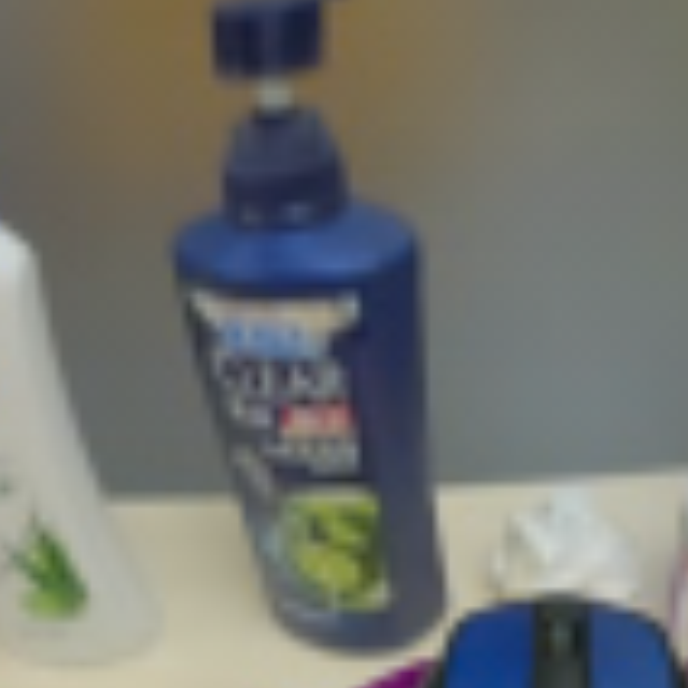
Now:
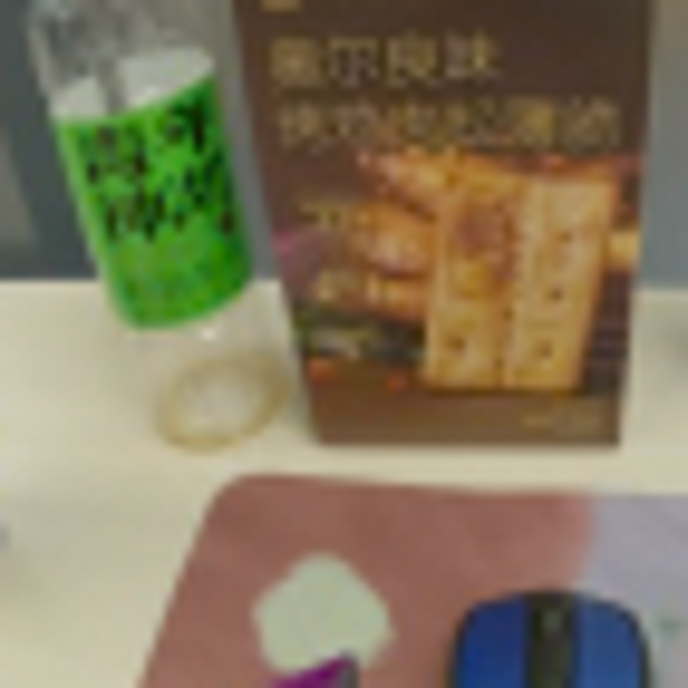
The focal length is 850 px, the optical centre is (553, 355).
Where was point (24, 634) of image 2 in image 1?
out of view
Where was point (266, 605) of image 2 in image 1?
out of view
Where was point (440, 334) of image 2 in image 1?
out of view
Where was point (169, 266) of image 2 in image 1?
out of view
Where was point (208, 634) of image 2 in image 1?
out of view
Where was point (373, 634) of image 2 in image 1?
out of view
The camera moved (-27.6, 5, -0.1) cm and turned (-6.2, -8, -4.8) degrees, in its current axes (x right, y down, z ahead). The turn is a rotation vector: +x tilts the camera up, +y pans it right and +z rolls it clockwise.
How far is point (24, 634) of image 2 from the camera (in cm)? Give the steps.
Same point in image 1: out of view, so can't triangulate
Depth ≈ 24.6 cm
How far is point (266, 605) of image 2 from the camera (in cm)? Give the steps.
Same point in image 1: out of view, so can't triangulate
Depth ≈ 26.2 cm
